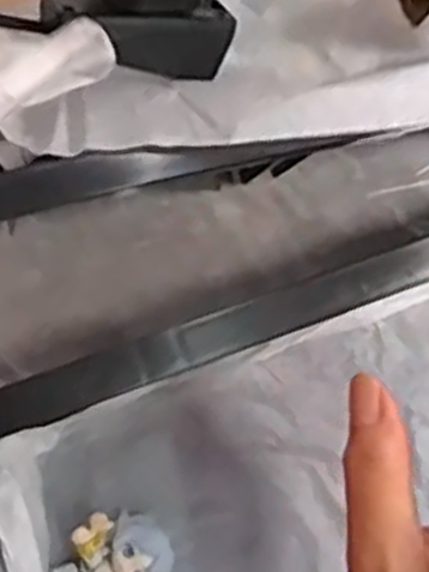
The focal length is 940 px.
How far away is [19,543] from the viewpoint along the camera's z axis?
0.38 metres

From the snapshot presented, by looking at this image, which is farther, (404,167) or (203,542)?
(404,167)

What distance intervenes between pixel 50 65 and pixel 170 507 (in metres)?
0.21

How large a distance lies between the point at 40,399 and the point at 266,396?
0.452 ft

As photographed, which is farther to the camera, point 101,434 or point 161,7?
point 101,434

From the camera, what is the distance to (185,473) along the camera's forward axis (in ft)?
1.39

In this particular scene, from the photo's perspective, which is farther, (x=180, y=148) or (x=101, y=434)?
(x=101, y=434)

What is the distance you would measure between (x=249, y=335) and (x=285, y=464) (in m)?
0.06

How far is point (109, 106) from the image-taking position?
1.167 feet

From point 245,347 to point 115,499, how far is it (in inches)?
3.43

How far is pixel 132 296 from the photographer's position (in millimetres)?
434

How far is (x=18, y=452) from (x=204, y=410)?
0.283 ft

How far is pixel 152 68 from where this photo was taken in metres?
0.35

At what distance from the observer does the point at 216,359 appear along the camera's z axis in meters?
0.42

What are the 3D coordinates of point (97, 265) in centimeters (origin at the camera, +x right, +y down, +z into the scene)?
(-5.4, -1.0, 43.3)

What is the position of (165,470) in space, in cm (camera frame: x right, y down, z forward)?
(-2.2, 8.1, 42.1)

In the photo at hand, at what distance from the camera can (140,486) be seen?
41.7 centimetres

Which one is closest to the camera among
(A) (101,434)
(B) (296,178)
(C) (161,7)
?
(C) (161,7)

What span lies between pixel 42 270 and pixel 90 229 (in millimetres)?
29

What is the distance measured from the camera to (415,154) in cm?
47.5

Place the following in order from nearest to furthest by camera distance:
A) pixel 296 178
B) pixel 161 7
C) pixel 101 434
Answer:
pixel 161 7, pixel 101 434, pixel 296 178

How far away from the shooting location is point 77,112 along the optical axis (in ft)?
1.16

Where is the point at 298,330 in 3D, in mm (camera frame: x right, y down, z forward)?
(36, 19, 424)
